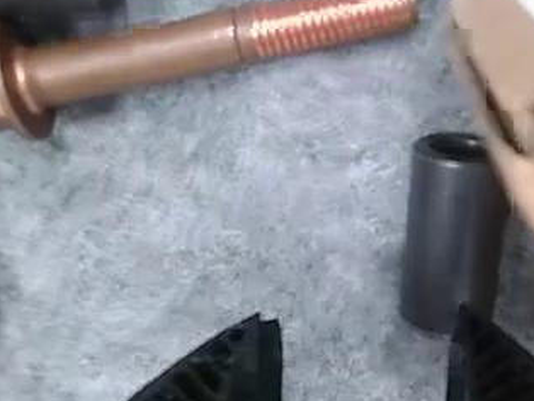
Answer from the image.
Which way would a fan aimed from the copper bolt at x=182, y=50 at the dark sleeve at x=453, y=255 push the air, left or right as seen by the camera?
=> Right.
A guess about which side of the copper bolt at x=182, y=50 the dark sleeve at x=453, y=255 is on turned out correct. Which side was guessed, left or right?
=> Right.
